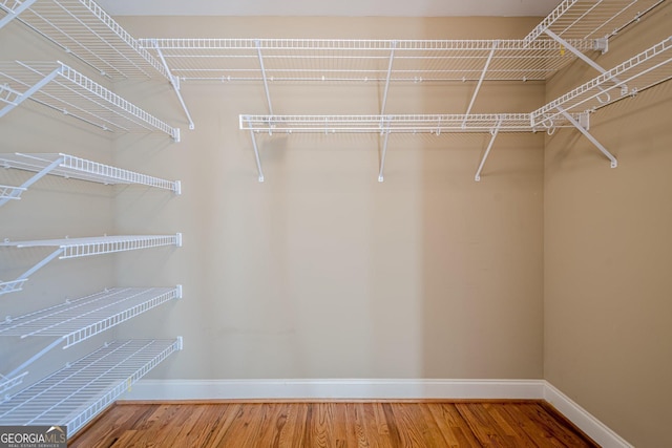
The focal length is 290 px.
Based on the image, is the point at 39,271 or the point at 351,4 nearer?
the point at 39,271

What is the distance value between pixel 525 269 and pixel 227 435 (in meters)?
1.91

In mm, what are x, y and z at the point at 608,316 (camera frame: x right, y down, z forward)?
(1271, 431, 1346)

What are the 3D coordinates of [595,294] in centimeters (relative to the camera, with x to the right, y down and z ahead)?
(127, 34, 141)

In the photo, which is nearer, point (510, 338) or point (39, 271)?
point (39, 271)

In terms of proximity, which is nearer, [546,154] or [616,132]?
[616,132]

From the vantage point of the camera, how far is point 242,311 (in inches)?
68.9

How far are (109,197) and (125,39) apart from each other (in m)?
0.87

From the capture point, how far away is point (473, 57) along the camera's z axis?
164 cm

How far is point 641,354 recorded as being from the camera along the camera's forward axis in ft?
3.93

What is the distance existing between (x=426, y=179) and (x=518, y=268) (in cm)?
77

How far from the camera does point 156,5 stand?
5.42 feet

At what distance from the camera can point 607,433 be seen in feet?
4.39

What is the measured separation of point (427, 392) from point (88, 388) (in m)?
1.74

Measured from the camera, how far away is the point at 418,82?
5.73 feet

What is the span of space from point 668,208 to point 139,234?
8.32 feet

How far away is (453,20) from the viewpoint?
1742mm

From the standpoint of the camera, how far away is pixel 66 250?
1.11 meters

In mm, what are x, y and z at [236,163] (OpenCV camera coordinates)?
(-602, -370, 1751)

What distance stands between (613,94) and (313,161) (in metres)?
1.47

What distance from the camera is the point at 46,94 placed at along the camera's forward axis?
129cm
